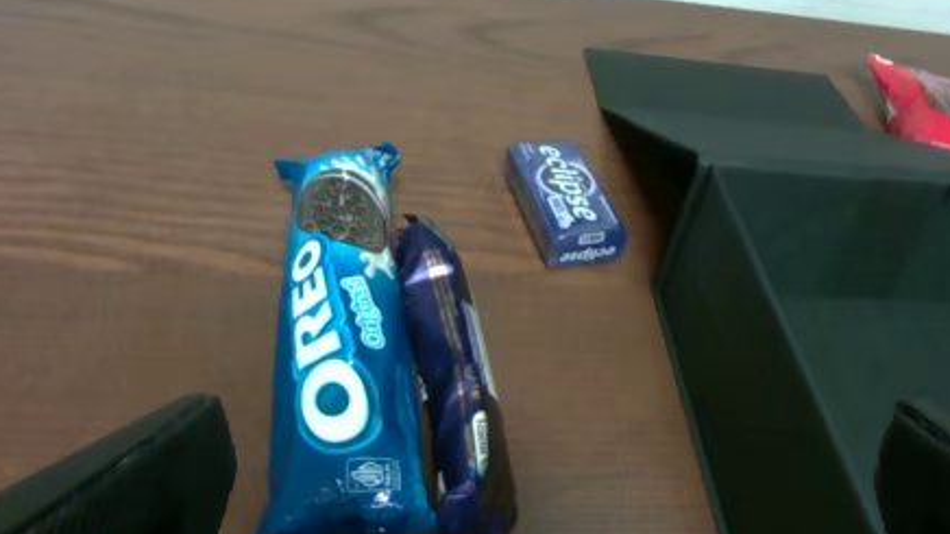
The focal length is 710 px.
Query: What is the full left/right, up/down, forward/back move of the jaws toward the small blue packet at (x=349, y=493)? Answer in centimeters. Positive means left and up and forward.
Result: 5.9, -10.2, 7.7
Query: How far should you strafe to line up with the small blue gum pack at (x=567, y=208)? Answer in centimeters. Count left as positive.
Result: -0.8
Query: How far in front of the tool tip does the dark blue packet at (x=473, y=478) sit along the tool axis, ignoring sideways offset? Answer in centimeters.
Result: 8.9
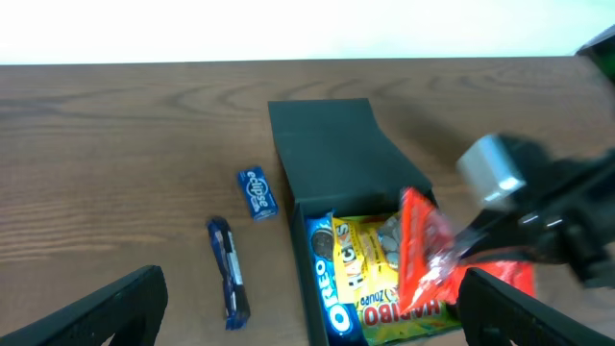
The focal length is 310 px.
Query: What is the full left/right, up/down, forward/back move of the jaws toward the Oreo packet at (x=342, y=325)? Answer in centimeters. Positive means left and up and forward.
Result: -3.9, -25.3, 18.2
Query: How far should you strafe to line up with the small blue packet at (x=251, y=177)? Answer in centimeters. Count left as positive.
Result: 8.9
Query: How far in front of the tool tip does the small blue packet at (x=251, y=177) sit along the tool axis, ignoring sideways offset? Answer in centimeters.
Result: 34.7
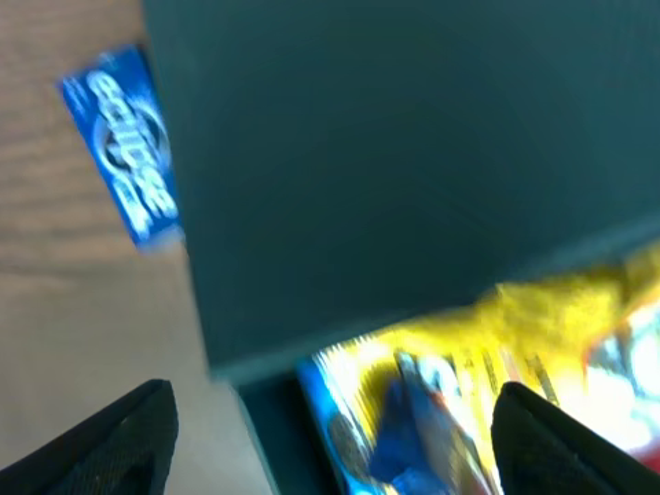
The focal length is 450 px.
Query: What is the full left/right, up/down, forward/back move of the jaws toward the small blue packet at (x=109, y=94)? Answer in centimeters. Use signs: + is left and up and forward.
Result: 8.9, 4.9, 11.8
